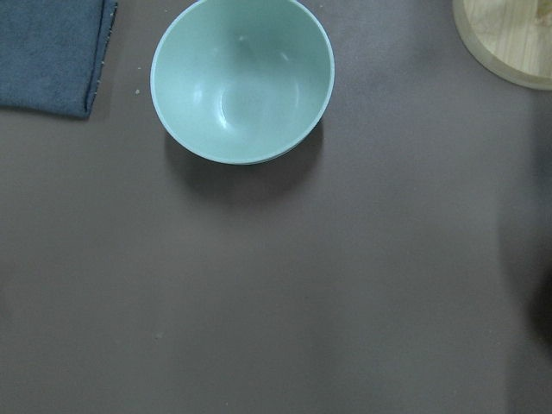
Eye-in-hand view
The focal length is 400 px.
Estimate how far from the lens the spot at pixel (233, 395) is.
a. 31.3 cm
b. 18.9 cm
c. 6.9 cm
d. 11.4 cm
a
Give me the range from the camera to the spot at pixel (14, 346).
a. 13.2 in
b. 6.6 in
a
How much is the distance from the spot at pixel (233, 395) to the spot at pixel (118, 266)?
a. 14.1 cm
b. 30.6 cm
a
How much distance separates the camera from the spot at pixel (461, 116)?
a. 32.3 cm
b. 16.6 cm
a
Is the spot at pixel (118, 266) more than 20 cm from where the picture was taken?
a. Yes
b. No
a
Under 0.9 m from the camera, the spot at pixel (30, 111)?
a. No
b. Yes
b
